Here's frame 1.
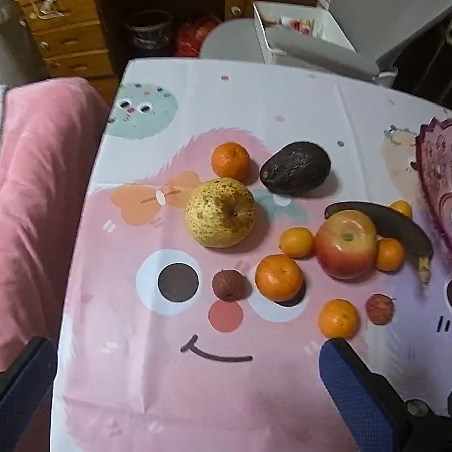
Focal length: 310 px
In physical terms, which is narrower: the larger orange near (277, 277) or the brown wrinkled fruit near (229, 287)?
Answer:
the brown wrinkled fruit
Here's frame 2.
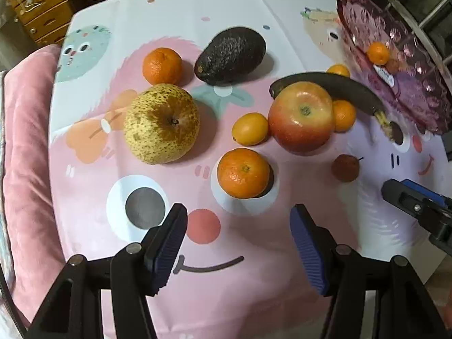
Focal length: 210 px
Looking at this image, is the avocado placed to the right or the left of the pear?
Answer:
right
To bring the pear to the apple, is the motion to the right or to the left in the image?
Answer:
right
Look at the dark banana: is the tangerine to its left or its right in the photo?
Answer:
left
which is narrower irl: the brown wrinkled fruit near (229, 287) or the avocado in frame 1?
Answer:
the brown wrinkled fruit
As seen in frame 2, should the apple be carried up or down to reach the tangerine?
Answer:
down
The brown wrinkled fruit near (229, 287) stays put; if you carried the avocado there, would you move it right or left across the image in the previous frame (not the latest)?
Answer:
left
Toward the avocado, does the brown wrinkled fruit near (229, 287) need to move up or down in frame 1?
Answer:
up
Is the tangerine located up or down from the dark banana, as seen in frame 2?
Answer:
down
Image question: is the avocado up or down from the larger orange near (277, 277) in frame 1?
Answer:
up
